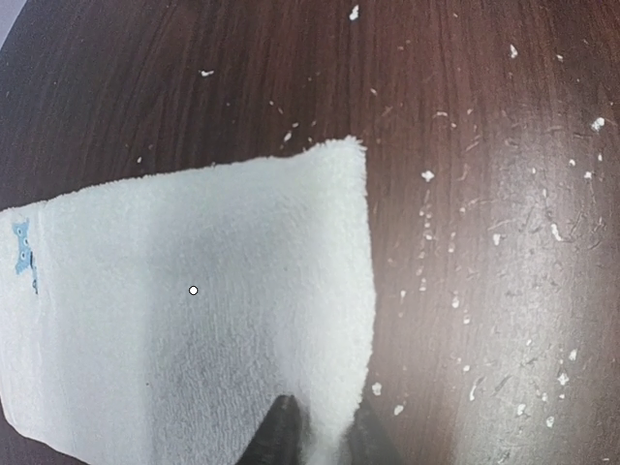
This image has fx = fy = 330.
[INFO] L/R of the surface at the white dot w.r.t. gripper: left
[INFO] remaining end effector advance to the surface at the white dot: 0.031 m
